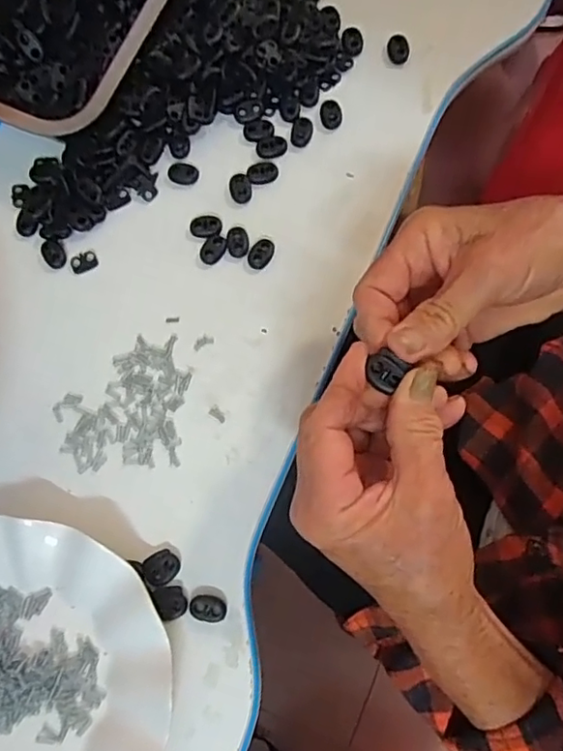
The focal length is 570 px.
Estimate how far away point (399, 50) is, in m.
0.405
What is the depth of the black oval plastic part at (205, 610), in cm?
33.8
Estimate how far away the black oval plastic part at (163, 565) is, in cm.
34.5
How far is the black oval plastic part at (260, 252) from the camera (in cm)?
38.1
